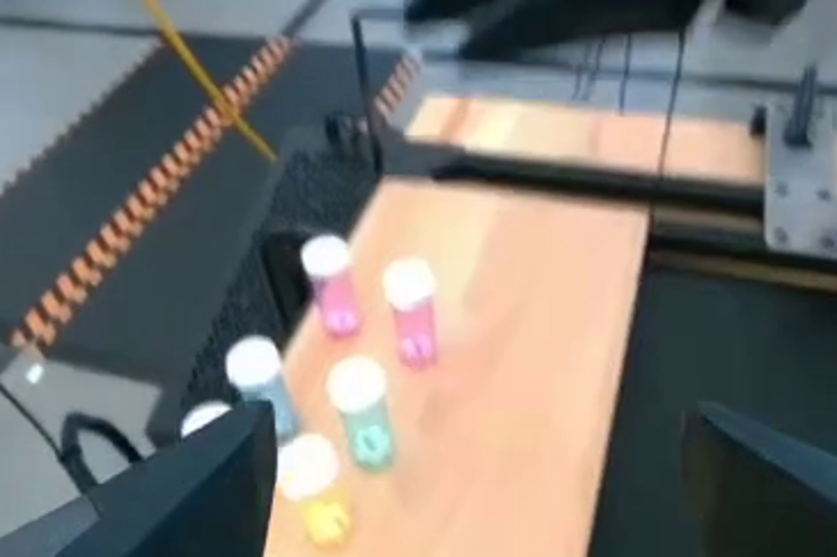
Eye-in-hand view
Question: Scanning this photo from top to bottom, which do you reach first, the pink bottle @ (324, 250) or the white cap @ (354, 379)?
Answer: the pink bottle

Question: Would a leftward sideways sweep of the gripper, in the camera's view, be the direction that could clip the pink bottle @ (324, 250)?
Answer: yes

